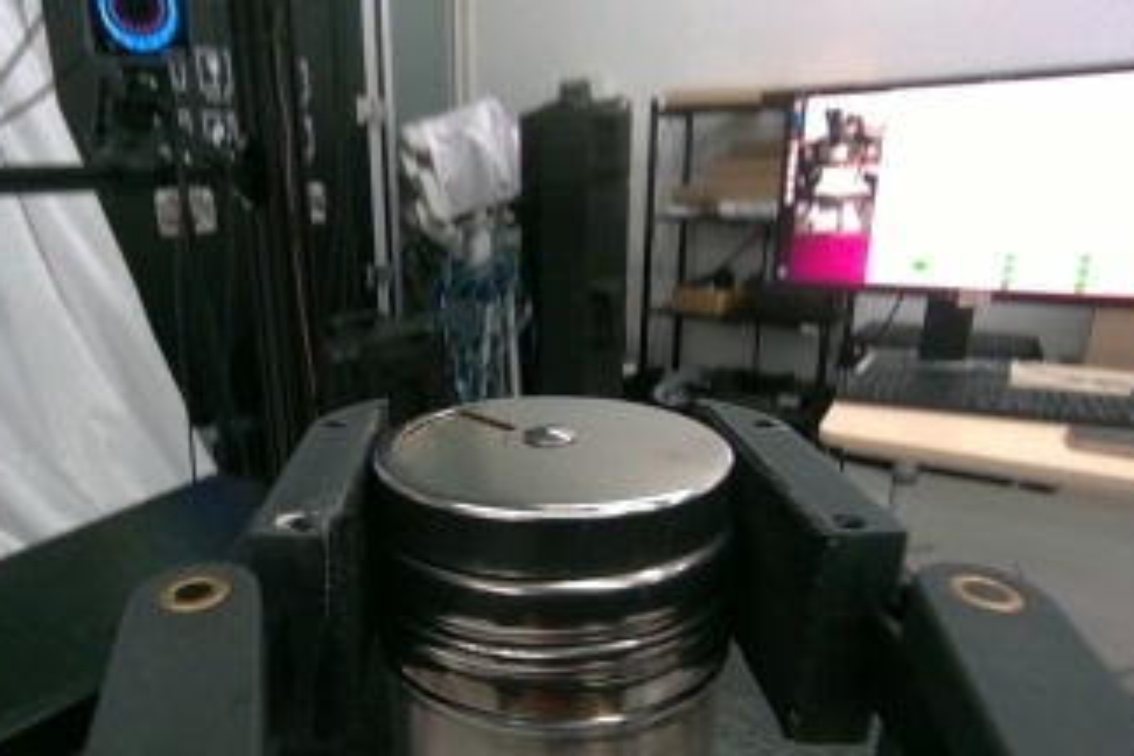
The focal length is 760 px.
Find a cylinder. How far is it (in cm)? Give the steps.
Pixel: (551, 498)
Opposite edges: (379, 617), (722, 617)
Span in pixels = 722 - 379 = 343 px
Physical span ≈ 3.8 cm
Distance = focal length × physical span / span in pixels = 760 × 3.8 / 343 = 8.4 cm
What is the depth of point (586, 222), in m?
2.29
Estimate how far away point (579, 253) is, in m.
2.33
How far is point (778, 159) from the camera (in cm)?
270.4
